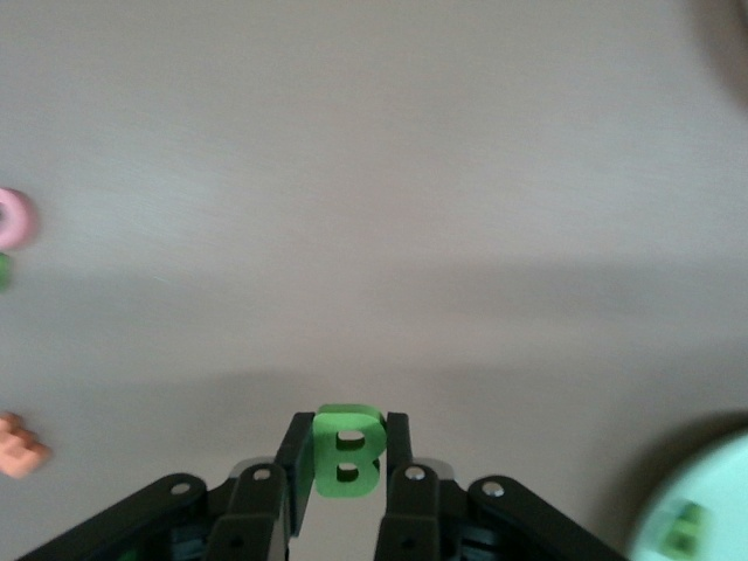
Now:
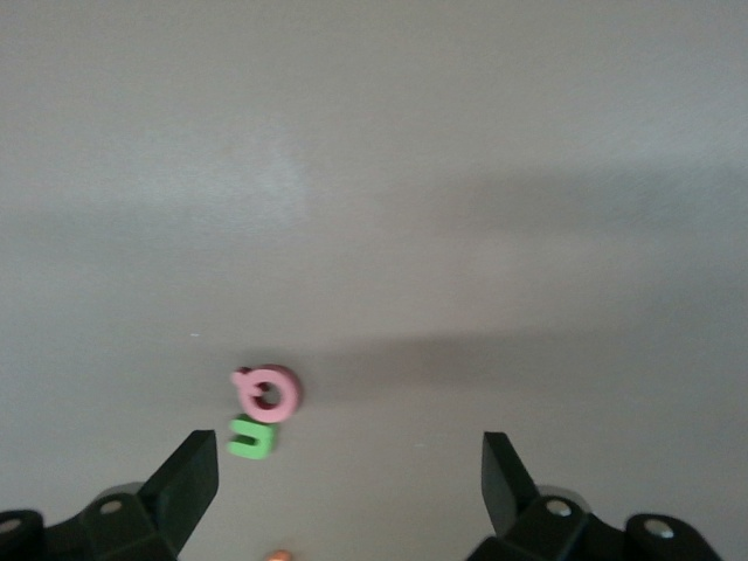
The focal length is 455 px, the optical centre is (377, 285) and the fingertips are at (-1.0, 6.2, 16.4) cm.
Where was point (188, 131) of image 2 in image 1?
out of view
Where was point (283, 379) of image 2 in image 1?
[13, 201]
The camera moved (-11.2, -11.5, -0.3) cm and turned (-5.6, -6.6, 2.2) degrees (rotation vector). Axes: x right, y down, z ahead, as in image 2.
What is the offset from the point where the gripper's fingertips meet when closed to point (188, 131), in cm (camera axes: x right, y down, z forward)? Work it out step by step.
Same point in image 1: out of view, so can't triangulate
Depth by eye ≈ 23.8 cm
Right of the camera = (x - centre x) · depth / focal length = (188 - 377) · 23.8 / 455 = -9.9 cm
Down from the camera = (y - centre y) · depth / focal length = (131 - 285) · 23.8 / 455 = -8.1 cm
From the fingertips = (right, down, depth) - fingertips = (-9.9, -8.1, 23.8) - (-1.0, 6.2, 16.4) = (-8.9, -14.3, 7.4) cm
Is that point where the fingertips would close? no
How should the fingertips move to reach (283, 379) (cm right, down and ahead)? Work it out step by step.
Same point in image 1: (13, 201)
Lens distortion: small
With the camera's turn undone = (13, 201) rotated by (5.6, 6.6, -2.2) degrees = (82, 175)
Parallax in y = 175 - 379 = -204 px
Pixels from centre = 175 - 285 = -110 px
Depth = (focal length · move down - pixels from centre · move ahead) / parallax = (455 · (-11.5) - (-110) · (-0.3)) / (-204) = (-5232.5 - 33) / (-204) = -5265.5 / (-204) = 25.8 cm
Right of the camera = (x - centre x) · depth / focal length = (283 - 377) · 25.8 / 455 = -5.3 cm
Down from the camera = (y - centre y) · depth / focal length = (379 - 285) · 25.8 / 455 = 5.3 cm
From the fingertips = (right, down, depth) - fingertips = (-5.3, 5.3, 25.8) - (-1.0, 6.2, 16.4) = (-4.3, -0.9, 9.4) cm
Is that point where the fingertips would close? no
